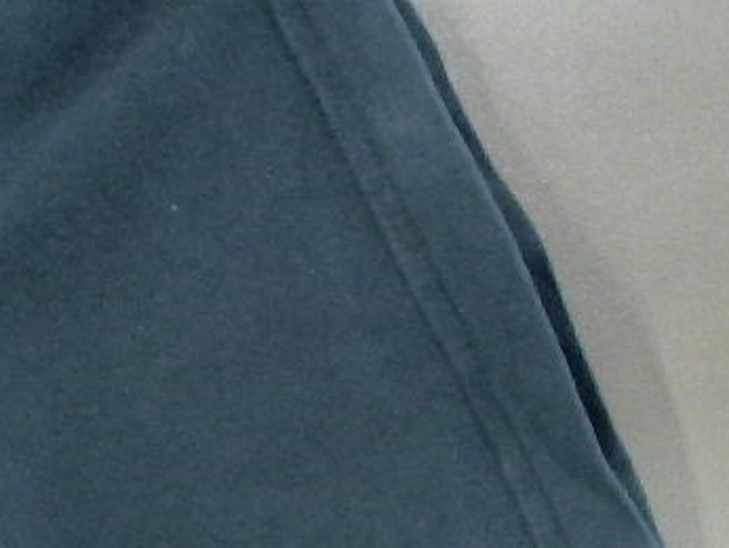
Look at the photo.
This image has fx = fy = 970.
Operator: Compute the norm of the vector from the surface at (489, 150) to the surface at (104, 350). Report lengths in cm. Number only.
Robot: 8.9
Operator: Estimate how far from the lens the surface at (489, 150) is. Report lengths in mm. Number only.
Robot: 202
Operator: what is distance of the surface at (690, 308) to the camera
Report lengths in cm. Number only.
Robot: 20.1
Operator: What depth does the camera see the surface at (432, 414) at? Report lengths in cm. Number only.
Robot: 19.7
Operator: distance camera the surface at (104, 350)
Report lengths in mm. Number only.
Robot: 197
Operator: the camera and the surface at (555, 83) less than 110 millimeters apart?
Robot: no
